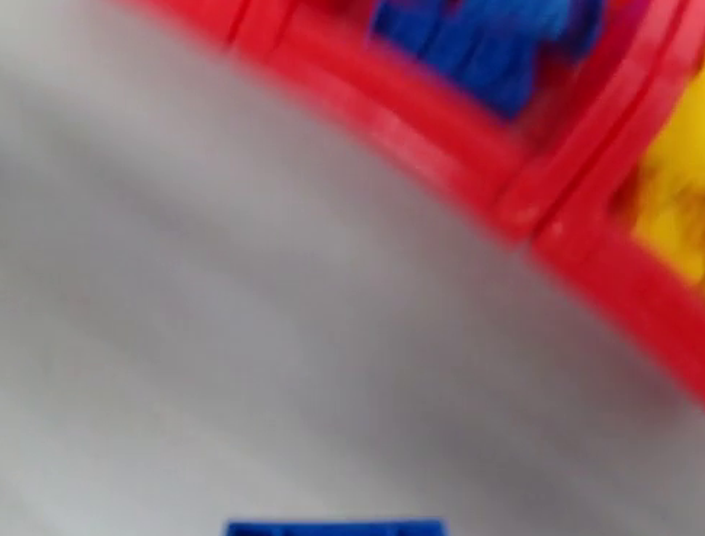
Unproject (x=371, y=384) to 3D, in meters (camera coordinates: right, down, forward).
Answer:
(0.006, 0.039, 0.204)

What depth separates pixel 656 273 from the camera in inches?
6.97

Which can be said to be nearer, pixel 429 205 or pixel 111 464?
pixel 111 464

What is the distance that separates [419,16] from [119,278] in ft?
0.484

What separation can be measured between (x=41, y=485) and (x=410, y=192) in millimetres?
171

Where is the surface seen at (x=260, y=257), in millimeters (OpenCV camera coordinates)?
(-32, -4, 212)

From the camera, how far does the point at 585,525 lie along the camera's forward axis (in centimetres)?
19.7

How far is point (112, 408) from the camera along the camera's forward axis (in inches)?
7.58

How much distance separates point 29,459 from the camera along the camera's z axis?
18.4 centimetres

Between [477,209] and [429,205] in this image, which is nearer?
[477,209]

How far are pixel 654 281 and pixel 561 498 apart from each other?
8.5 cm

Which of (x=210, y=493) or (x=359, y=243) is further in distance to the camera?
(x=359, y=243)

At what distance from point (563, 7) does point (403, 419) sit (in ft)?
0.534

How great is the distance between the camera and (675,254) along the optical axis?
206mm

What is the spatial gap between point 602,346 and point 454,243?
2.73 inches

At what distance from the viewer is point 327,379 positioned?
0.203 metres

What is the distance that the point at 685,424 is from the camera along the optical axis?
21.1 centimetres

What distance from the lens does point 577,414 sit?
208 millimetres

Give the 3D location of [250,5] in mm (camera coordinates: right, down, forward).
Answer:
(-33, -89, 189)

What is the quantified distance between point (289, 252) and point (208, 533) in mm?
101

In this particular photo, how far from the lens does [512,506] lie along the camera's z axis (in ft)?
0.645
